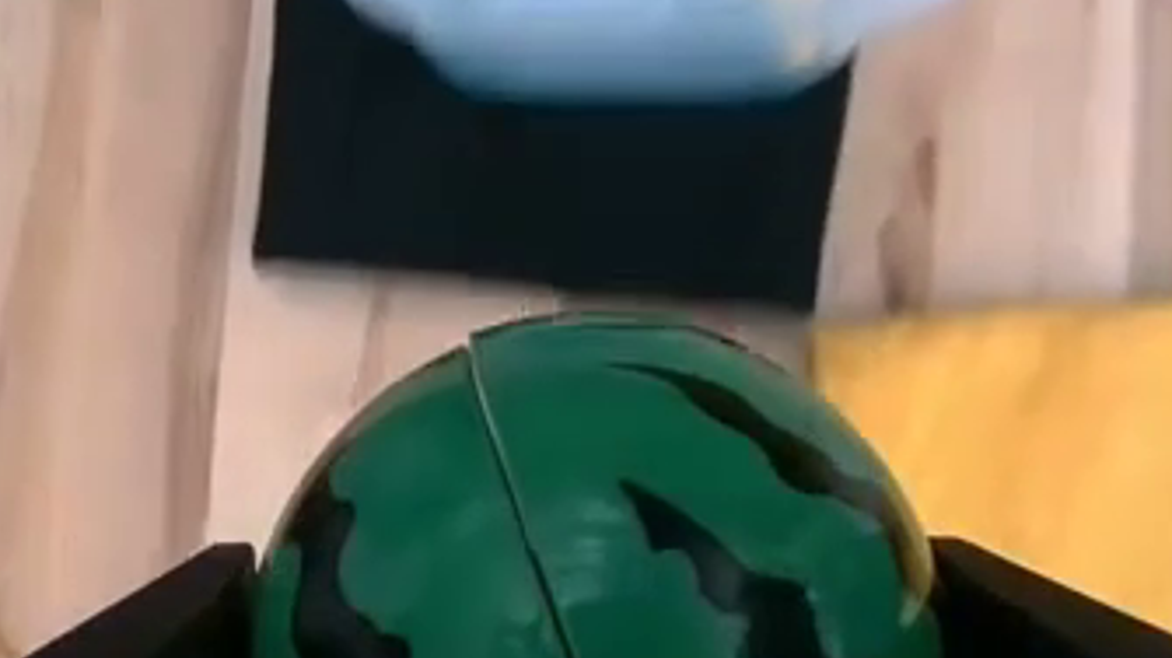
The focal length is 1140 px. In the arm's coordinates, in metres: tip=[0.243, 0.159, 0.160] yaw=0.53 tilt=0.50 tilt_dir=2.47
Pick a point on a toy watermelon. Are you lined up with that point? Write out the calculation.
Toy watermelon: at (596, 656)
Where the gripper would land: (603, 591)
Error right in the picture ≈ 0.002 m
Error up in the picture ≈ -0.002 m
Picture right, in the arm's axes = (cos(yaw), sin(yaw)) = (cos(0.53), sin(0.53)) = (0.863, 0.506)
Picture up, in the arm's axes = (-sin(yaw), cos(yaw)) = (-0.506, 0.863)
Move = error right * picture right + error up * picture up = 0.002 * (0.863, 0.506) + (-0.002) * (-0.506, 0.863) = (0.003, -0.001) m
Target = tip + move = (0.243, 0.159) + (0.003, -0.001) = (0.246, 0.158) m
Distance to move = sqrt(0.003^2 + (-0.001)^2) = 0.003 m
Lined up (within 0.02 m)? 0.003 < 0.02, so yes
